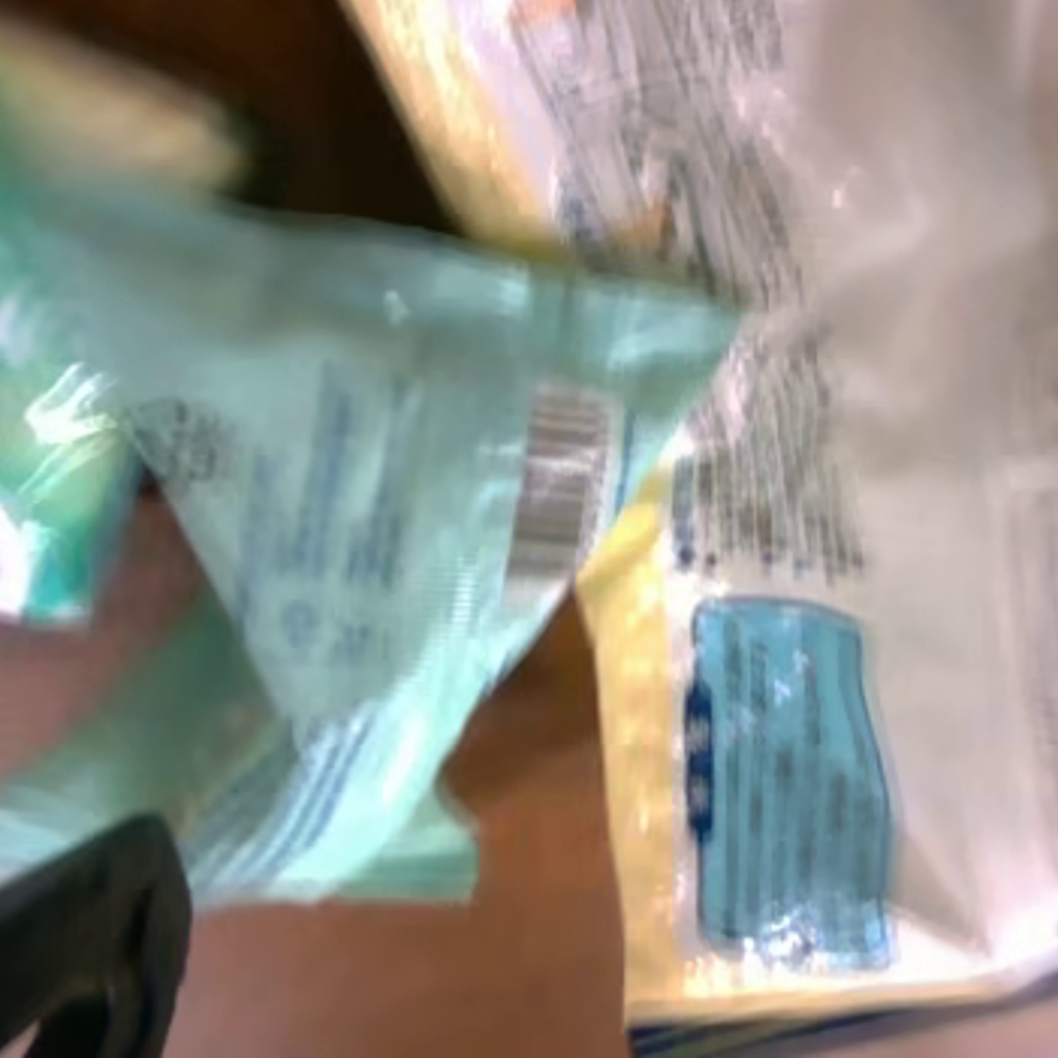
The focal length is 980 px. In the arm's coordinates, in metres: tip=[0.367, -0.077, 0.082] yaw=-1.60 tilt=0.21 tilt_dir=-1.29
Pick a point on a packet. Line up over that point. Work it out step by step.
Packet: at (402, 399)
Where the gripper would land: (569, 508)
Gap right in the image ≈ -0.024 m
Gap up in the image ≈ 0.035 m
Image right, in the arm's axes = (cos(yaw), sin(yaw)) = (cos(-1.60), sin(-1.60)) = (-0.029, -1.000)
Image up, in the arm's axes = (-sin(yaw), cos(yaw)) = (1.000, -0.029)
Move = gap right · image right + gap up · image up = -0.024 · (-0.029, -1.000) + 0.035 · (1.000, -0.029) = (0.036, 0.023) m
New position = tip + move = (0.367, -0.077) + (0.036, 0.023) = (0.403, -0.054) m
Length of the move = √(0.036² + 0.023²) = 0.043 m
Lined up before the move (within 0.02 m)? 0.043 ≥ 0.02, so no
